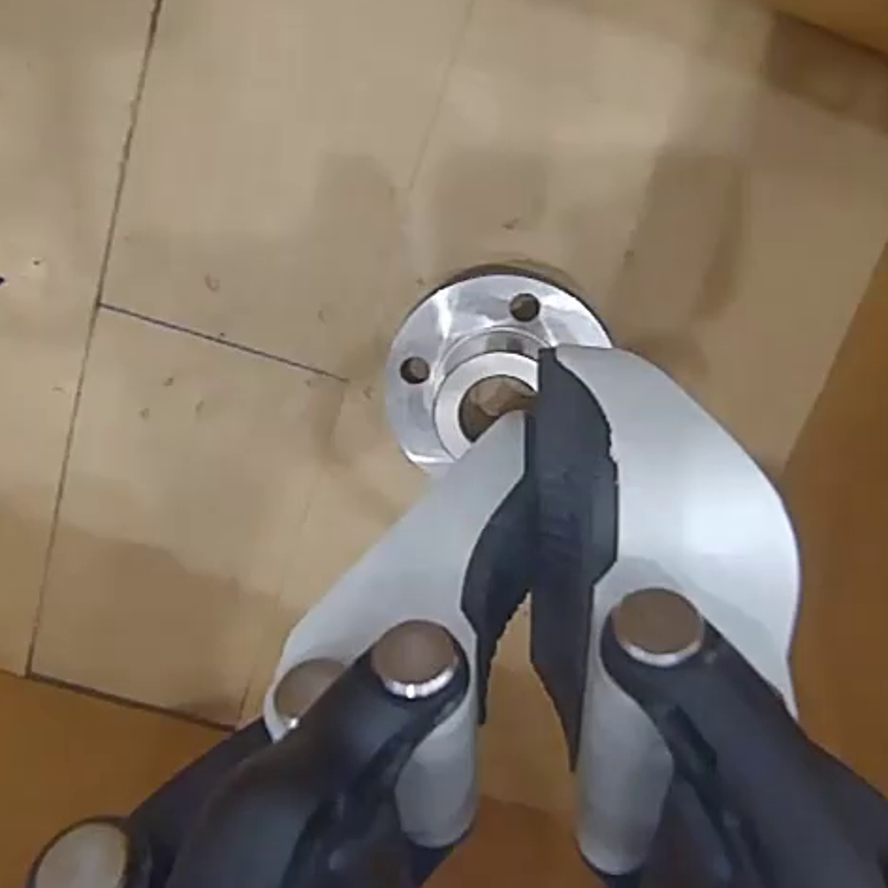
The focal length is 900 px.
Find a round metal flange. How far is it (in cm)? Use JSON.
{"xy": [459, 358], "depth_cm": 20.5}
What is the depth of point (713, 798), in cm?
7.4
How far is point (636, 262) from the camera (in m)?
0.213
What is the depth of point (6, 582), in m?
0.236
